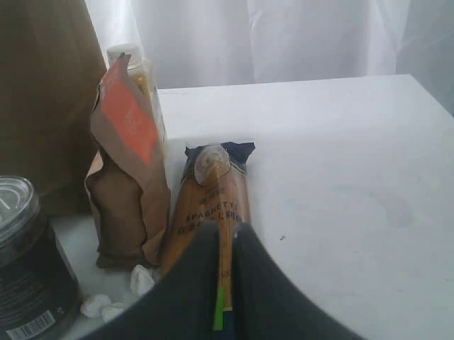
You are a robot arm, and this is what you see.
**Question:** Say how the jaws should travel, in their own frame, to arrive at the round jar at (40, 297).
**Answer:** Left by 134 mm, then down by 115 mm, then forward by 105 mm.

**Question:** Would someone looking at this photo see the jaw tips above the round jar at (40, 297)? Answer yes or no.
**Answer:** Yes.

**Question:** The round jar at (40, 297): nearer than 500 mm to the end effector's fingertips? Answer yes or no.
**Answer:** Yes.

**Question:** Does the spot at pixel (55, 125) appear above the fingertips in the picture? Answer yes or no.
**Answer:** Yes.

